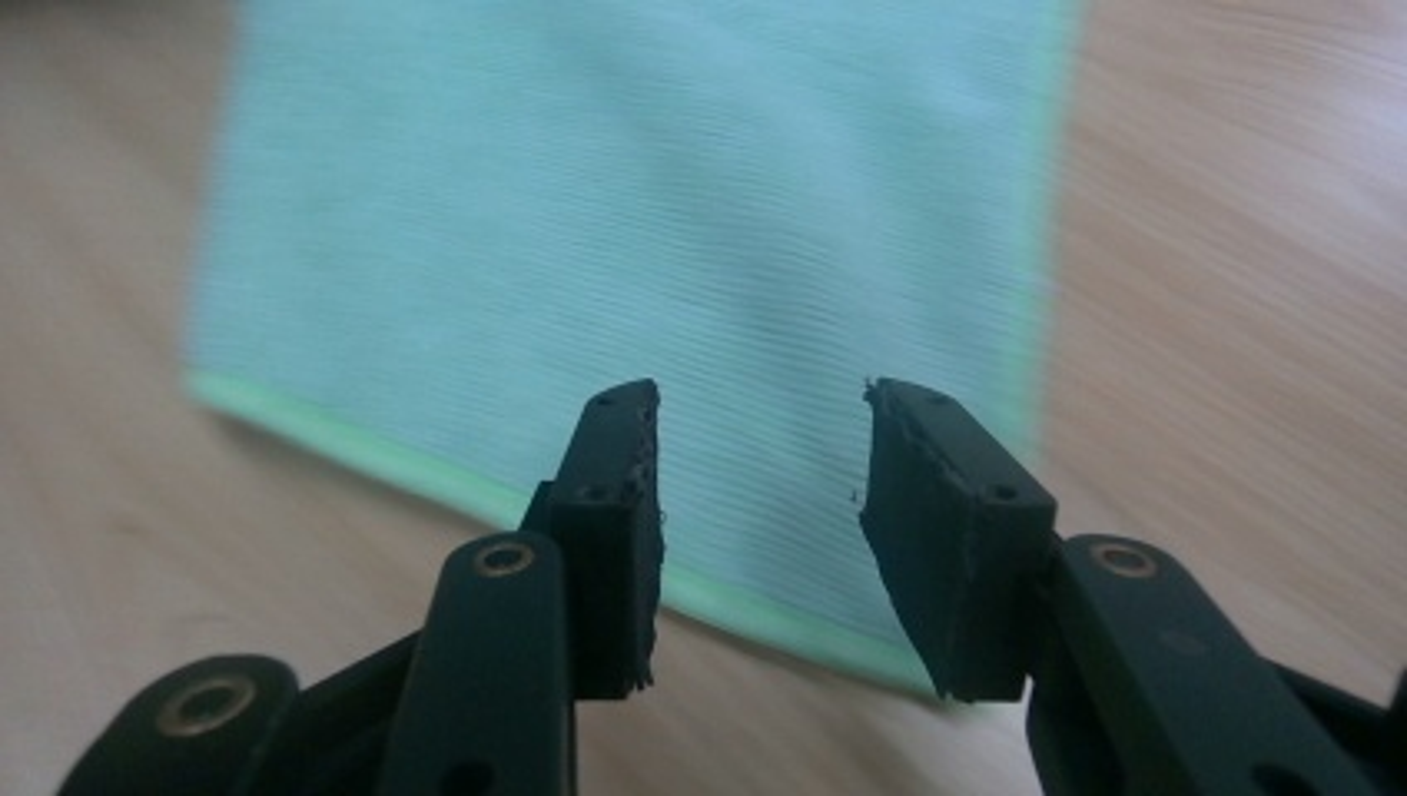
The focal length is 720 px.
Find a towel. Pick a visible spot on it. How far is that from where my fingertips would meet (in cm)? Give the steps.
Where the fingertips would meet: at (758, 453), depth ≈ 11.2 cm
Towel: at (559, 200), depth ≈ 17.5 cm
Forward = object depth - fingertip depth = 17.5 - 11.2 = 6.3 cm
Right of the fingertips ≈ -4.3 cm
Down from the fingertips ≈ -5.7 cm
Straight-line distance = √(forward² + right² + down²) = √(6.3² + (-4.3)² + (-5.7)²) = 9.5 cm
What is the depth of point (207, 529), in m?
0.148
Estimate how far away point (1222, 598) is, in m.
0.126
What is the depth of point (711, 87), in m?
0.181
